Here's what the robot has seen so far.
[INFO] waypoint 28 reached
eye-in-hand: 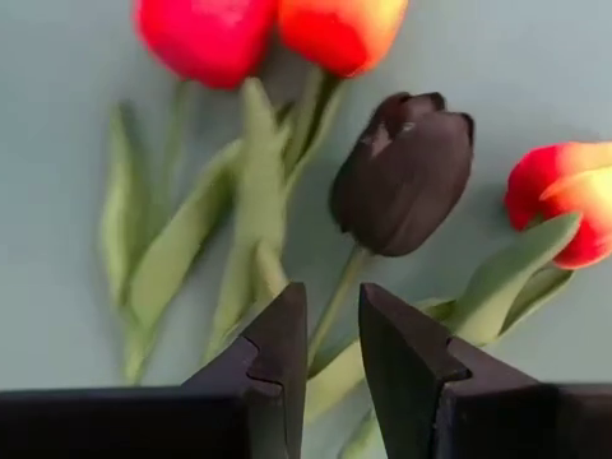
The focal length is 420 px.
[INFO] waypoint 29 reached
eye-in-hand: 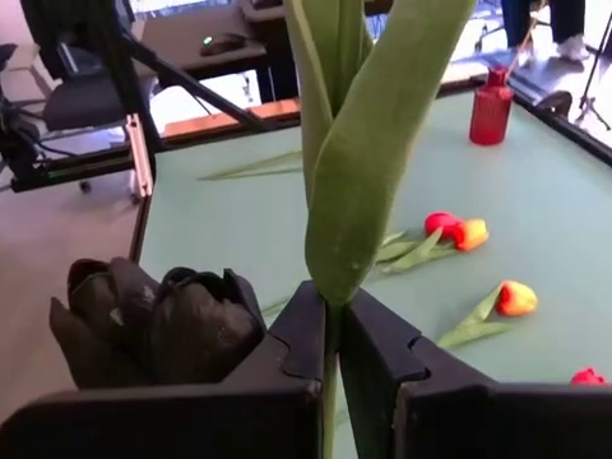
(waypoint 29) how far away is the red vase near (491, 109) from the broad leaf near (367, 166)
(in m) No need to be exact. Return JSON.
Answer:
{"value_m": 0.70}
